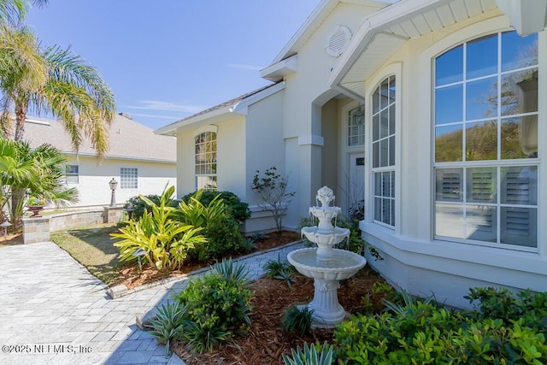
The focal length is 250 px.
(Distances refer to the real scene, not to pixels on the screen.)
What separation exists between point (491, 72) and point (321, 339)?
388 cm

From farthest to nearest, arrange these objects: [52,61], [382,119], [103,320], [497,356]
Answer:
1. [52,61]
2. [382,119]
3. [103,320]
4. [497,356]

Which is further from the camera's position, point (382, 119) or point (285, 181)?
point (285, 181)

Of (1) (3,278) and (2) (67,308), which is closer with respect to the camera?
(2) (67,308)

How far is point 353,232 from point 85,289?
205 inches

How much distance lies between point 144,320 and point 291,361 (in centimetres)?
218

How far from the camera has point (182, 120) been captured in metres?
9.89

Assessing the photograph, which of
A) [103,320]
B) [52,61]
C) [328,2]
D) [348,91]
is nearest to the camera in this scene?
[103,320]

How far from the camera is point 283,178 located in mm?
9156

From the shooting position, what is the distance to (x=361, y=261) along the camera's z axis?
3.40m

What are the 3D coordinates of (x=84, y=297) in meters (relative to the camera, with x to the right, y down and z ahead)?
(-3.21, 1.96, 4.29)

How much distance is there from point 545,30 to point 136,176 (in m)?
19.3

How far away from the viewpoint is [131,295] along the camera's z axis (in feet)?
14.2

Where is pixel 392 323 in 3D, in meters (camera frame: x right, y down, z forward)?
(1.02, 1.20, 2.16)

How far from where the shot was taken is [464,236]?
3.39 meters

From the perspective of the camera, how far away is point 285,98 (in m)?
9.32

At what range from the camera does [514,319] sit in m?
2.30

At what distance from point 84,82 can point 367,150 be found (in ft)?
36.1

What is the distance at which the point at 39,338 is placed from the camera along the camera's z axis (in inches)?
125

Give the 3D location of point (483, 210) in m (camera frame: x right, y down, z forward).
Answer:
(2.71, 0.36, 3.27)

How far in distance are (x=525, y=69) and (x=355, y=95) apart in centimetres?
351

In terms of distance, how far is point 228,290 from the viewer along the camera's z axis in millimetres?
3129

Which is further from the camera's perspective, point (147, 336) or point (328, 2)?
point (328, 2)
